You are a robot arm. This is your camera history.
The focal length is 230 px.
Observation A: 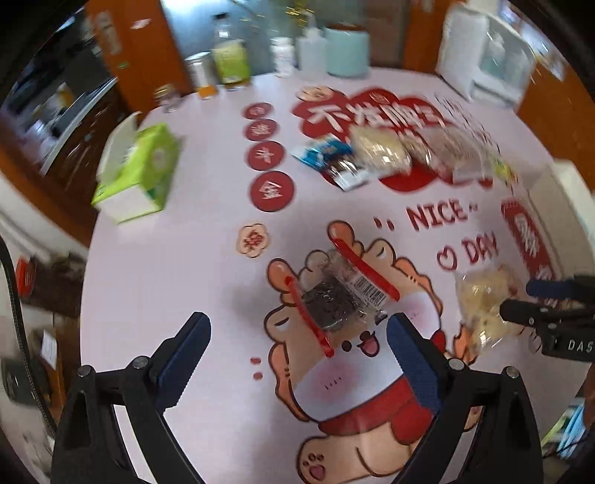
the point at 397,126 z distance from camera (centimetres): 30.5
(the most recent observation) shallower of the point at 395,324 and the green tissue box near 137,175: point at 395,324
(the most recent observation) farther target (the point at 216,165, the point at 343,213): point at 216,165
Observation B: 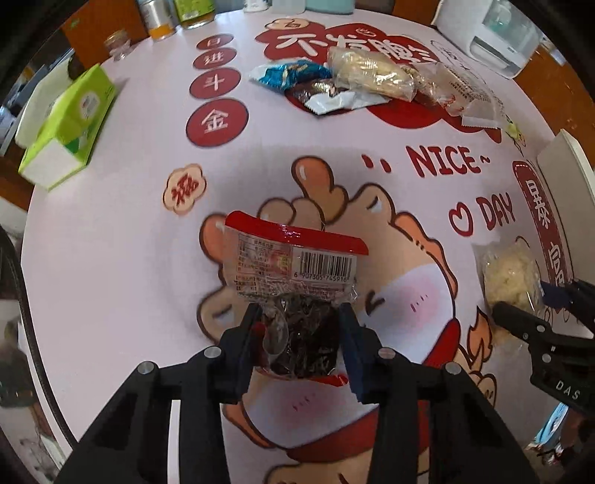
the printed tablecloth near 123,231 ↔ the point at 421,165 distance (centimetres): 23.4
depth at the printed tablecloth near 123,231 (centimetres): 13.3
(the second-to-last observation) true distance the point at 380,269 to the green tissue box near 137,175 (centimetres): 28.7
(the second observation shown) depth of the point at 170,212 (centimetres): 13.7
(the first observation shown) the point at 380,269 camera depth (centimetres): 21.0
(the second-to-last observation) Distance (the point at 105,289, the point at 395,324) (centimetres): 32.4
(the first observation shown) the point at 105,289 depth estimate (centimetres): 22.0
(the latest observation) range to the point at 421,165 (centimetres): 15.4
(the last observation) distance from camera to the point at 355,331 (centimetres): 8.6
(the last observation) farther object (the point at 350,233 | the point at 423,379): point at 350,233
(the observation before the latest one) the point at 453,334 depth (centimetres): 17.5
